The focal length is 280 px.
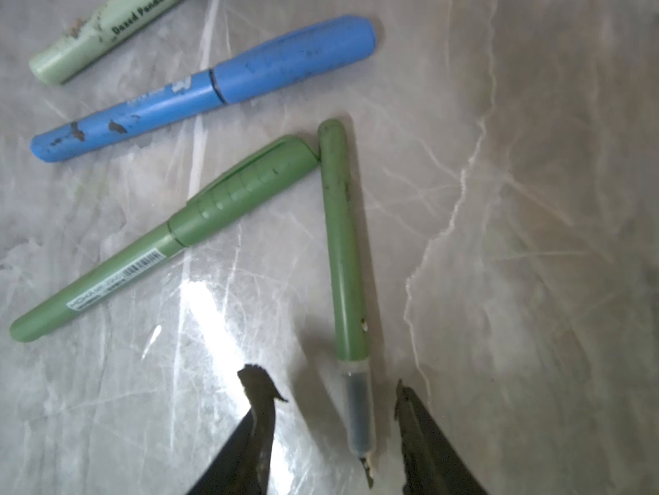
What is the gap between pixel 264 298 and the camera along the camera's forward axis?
0.110 meters

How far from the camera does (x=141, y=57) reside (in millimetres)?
117

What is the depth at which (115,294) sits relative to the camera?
117 millimetres

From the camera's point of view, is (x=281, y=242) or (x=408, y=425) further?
(x=281, y=242)

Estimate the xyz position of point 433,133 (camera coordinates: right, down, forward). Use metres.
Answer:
(0.039, -0.040, 0.103)

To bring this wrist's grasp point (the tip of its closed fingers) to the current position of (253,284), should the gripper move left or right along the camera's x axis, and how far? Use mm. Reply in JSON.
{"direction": "left", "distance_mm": 31}

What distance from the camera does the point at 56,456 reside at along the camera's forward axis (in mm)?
120

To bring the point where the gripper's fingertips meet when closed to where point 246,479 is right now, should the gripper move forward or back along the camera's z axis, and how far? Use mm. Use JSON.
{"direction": "back", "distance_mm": 30}

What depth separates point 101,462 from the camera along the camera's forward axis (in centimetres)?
11.7

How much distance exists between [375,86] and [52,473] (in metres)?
0.200

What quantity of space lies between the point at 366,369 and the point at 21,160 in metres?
0.168

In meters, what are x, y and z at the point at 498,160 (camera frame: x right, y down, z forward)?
(0.062, -0.030, 0.101)

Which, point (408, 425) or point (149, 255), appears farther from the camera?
point (149, 255)

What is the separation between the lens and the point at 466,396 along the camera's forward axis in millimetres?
101

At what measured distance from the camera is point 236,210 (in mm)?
103

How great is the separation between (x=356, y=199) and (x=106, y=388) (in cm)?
12.6

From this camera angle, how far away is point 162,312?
11.5 centimetres

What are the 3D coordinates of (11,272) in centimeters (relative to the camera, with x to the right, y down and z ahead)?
(-13.8, 1.0, 12.3)

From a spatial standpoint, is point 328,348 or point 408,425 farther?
point 328,348

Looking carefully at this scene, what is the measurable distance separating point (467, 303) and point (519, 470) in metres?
0.059

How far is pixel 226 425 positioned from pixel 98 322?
0.067 metres

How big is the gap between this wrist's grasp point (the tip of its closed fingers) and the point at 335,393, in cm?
1.3

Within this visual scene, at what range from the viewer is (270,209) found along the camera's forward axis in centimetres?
11.0

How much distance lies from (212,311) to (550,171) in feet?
0.450

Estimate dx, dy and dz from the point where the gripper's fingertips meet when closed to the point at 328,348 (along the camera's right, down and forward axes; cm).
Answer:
(-0.1, -1.4, 1.3)
